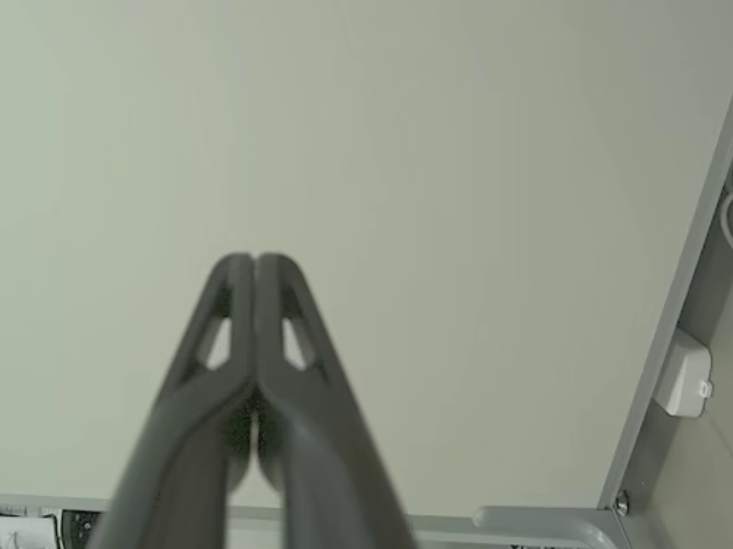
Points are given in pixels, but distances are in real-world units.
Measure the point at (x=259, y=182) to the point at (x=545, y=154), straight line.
30.1 cm.
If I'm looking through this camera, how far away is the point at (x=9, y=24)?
64.7 cm.
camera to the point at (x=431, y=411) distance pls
95.2 cm.
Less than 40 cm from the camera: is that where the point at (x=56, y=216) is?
No.
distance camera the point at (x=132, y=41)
67.0 cm.
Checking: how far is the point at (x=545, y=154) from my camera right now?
77.7 cm.
